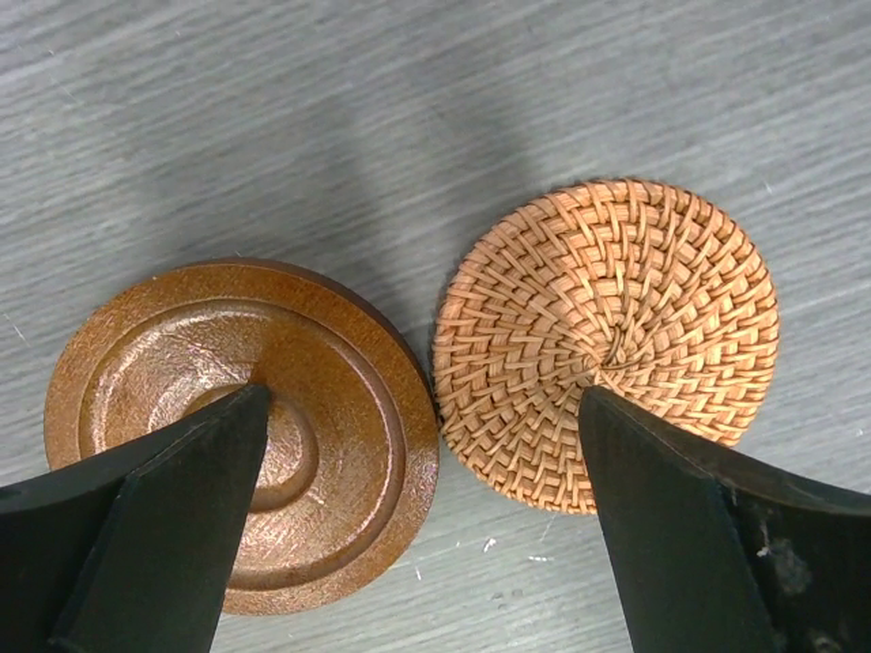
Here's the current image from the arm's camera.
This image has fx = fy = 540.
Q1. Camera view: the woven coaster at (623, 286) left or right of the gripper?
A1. Easy: right.

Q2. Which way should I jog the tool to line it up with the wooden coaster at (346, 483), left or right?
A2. left

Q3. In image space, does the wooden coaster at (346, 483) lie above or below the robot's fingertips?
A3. The wooden coaster at (346, 483) appears below the robot's fingertips in the frame.

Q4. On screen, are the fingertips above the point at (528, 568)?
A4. Yes.

